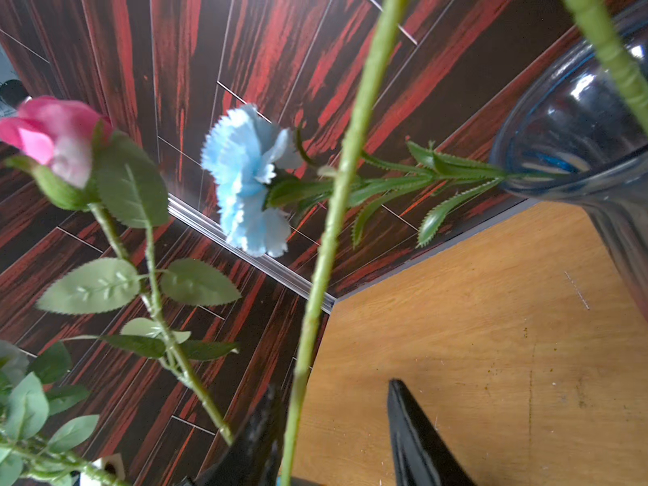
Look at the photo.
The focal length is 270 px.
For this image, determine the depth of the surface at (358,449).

about 17.5 in

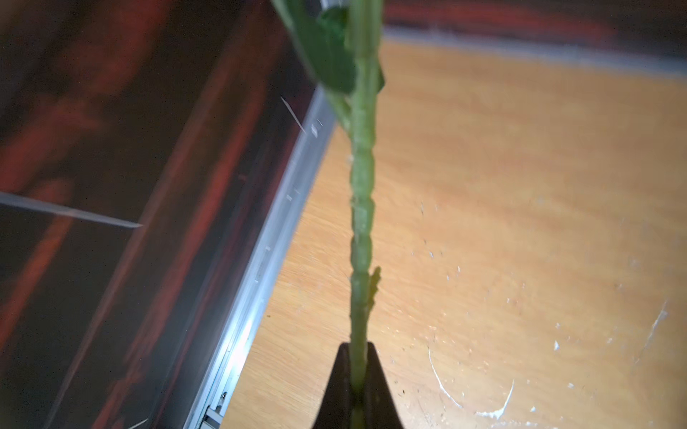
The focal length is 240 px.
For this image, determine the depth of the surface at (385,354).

about 12.0 in

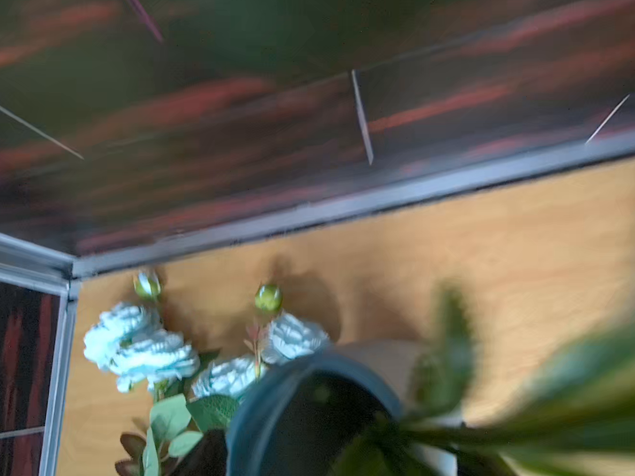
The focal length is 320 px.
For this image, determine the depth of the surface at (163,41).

about 7.0 in

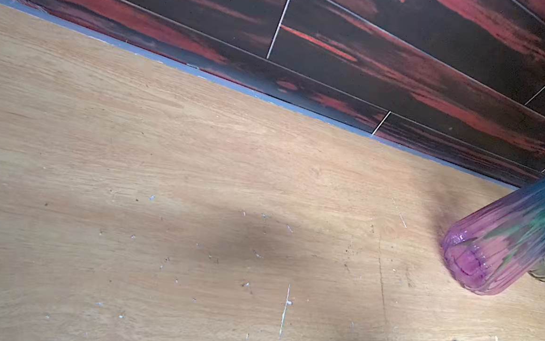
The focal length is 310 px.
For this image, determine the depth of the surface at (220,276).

about 11.7 in

